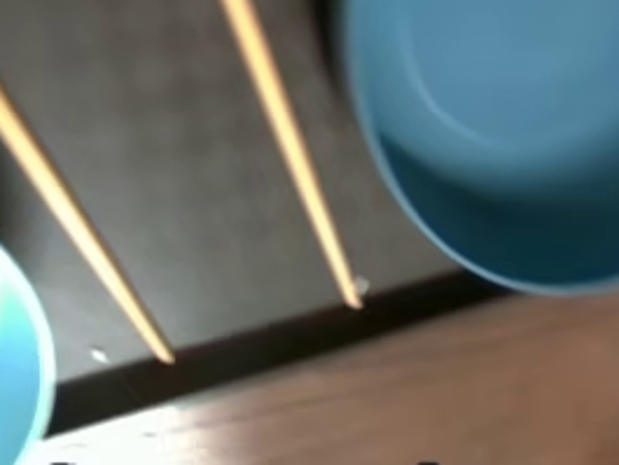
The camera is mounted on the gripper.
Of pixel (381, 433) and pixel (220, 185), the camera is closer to pixel (220, 185).
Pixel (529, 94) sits 30 centimeters from the camera.
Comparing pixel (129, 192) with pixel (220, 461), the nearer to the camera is pixel (129, 192).
